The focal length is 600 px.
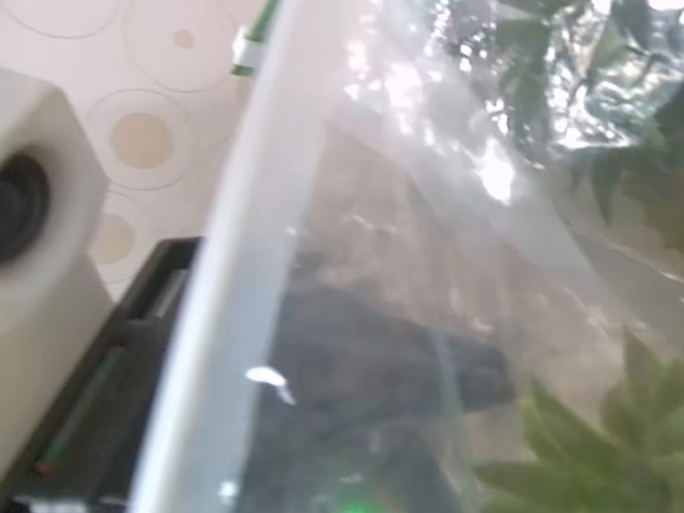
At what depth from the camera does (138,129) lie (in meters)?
0.726

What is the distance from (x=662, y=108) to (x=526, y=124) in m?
0.043

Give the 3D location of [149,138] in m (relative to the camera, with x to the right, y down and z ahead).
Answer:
(-0.192, -0.120, 0.732)

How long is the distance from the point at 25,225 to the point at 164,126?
63.5 cm

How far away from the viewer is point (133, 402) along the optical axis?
6.08 inches

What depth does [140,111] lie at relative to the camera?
0.718m

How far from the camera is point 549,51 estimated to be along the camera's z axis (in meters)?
0.164

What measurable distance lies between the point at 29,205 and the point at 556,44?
128 mm

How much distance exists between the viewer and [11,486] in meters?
0.150

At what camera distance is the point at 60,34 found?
672 millimetres

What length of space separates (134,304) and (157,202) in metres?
0.603

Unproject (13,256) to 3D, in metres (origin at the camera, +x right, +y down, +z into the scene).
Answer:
(-0.052, 0.000, 0.122)

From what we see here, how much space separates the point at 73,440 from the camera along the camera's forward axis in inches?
6.00

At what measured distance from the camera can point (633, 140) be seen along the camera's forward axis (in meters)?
0.165

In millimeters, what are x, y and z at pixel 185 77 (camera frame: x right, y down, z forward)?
(-155, -181, 718)

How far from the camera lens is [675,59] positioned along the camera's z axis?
0.142m
